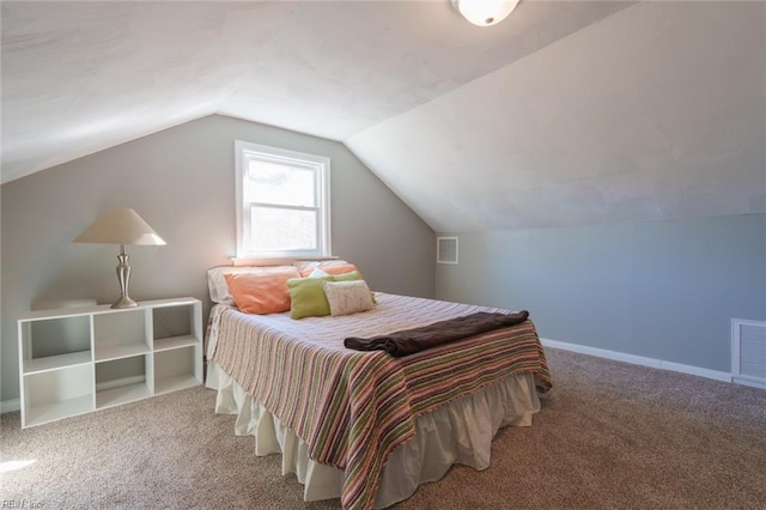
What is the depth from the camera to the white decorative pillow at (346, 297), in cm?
248.8
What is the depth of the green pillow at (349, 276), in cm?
285.2
